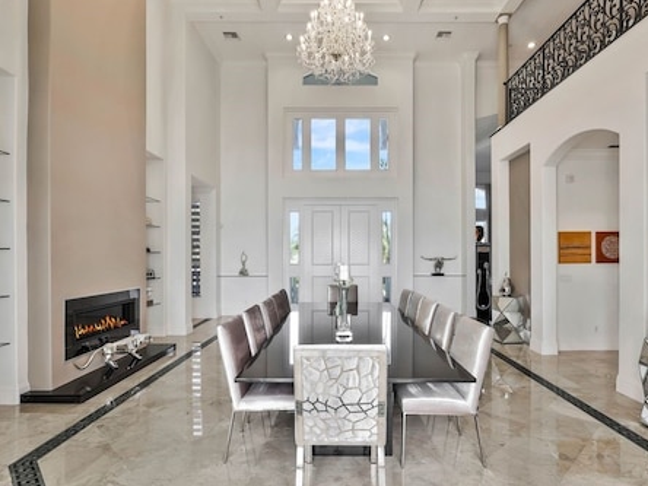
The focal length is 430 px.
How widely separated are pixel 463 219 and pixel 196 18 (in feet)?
18.4

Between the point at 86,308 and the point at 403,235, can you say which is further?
the point at 403,235

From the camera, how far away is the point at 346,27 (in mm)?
4419

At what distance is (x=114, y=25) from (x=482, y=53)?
6143mm

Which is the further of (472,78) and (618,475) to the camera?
(472,78)

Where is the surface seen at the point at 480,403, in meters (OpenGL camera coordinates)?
(1.33, -1.36, -3.52)

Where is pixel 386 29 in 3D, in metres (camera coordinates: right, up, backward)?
(1.04, 3.50, -7.17)

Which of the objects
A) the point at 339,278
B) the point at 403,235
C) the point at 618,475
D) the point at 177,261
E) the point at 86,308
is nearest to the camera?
the point at 618,475

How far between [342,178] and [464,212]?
7.79ft

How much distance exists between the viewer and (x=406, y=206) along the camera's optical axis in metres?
7.87

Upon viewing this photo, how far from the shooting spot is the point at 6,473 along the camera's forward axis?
8.13 ft

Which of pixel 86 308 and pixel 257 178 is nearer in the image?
pixel 86 308

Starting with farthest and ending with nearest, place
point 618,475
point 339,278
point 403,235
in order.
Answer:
point 403,235, point 339,278, point 618,475

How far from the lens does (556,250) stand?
5186mm

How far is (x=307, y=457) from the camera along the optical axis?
2525 millimetres

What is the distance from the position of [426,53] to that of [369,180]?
251cm

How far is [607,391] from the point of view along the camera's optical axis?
12.3ft

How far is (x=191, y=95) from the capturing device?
22.9 ft

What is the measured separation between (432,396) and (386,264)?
5.38 meters

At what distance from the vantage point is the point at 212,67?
8047 mm

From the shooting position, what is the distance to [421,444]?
2781 mm

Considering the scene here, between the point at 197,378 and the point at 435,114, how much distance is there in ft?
20.9

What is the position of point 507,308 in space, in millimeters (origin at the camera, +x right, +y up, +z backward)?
(2573, -926, -5857)
